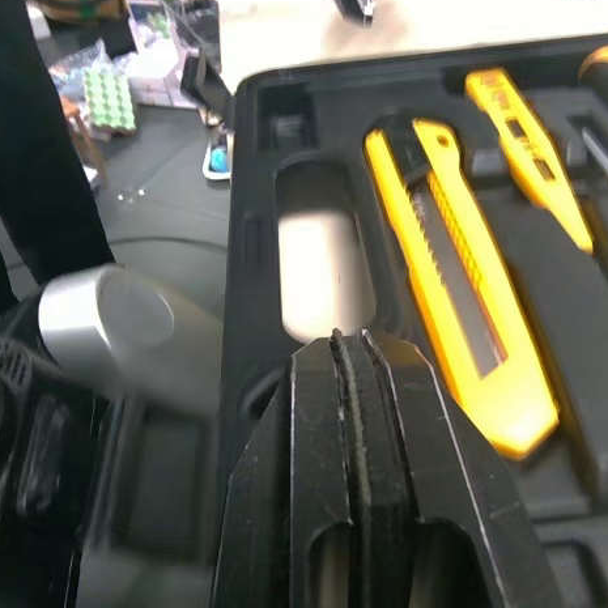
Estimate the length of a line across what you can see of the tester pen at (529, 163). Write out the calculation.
Actual size ≈ 1.8 cm
Endpoints: (512, 173), (554, 150)
Size in pixels = √((554 - 512)² + (173 - 150)²) = 48 px
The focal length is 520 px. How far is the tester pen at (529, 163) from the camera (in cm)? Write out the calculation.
Depth = focal length × actual size / size in pixels = 520 × 1.8 / 48 = 19.5 cm
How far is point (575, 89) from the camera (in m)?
0.230
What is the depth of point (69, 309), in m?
0.314
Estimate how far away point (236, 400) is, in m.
0.120
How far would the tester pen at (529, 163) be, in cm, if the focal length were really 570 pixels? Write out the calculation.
Depth = focal length × actual size / size in pixels = 570 × 1.8 / 48 = 21.4 cm
